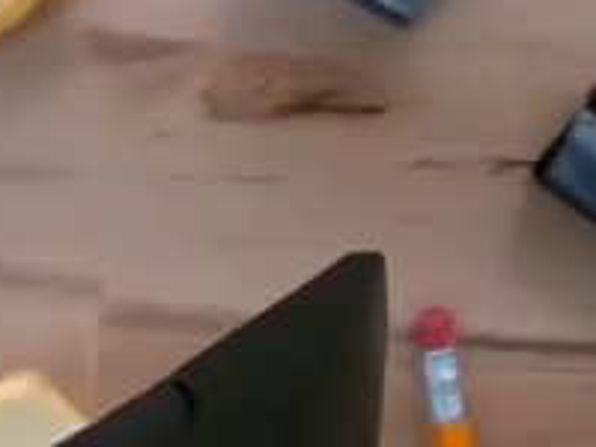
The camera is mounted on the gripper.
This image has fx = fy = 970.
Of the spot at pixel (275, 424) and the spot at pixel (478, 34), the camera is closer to the spot at pixel (275, 424).
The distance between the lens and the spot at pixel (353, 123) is 0.16 meters.
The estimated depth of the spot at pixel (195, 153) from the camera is 0.17 meters.
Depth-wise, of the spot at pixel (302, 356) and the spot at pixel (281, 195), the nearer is the spot at pixel (302, 356).
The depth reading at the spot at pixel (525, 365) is 0.17 meters.
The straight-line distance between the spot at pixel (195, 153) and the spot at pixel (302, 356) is 0.10 meters.
